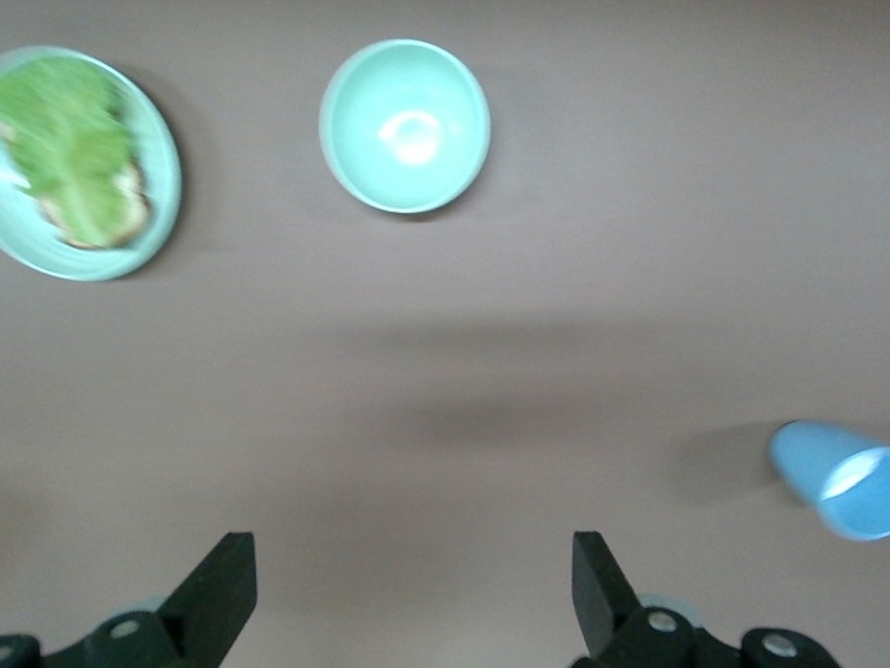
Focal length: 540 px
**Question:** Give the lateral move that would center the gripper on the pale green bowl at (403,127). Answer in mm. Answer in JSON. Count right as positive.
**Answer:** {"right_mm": -31}

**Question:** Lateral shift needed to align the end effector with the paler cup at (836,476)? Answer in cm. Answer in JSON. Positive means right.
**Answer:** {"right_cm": 32.5}

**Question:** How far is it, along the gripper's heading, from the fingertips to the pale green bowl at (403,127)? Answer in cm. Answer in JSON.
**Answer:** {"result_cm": 33.5}

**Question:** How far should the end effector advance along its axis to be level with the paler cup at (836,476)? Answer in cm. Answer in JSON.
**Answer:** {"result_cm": 26.6}

